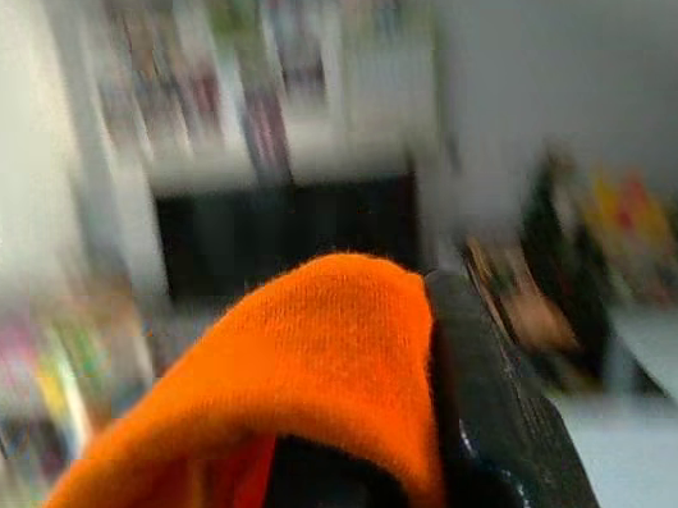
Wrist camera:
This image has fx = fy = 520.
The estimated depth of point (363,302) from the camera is 2.6 inches.
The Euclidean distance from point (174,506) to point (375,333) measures 1.3 inches.
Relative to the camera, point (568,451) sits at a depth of 2.3 inches.
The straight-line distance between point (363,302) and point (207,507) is 1.3 inches.
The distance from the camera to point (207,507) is 2.6 inches.
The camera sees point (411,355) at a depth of 2.5 inches.
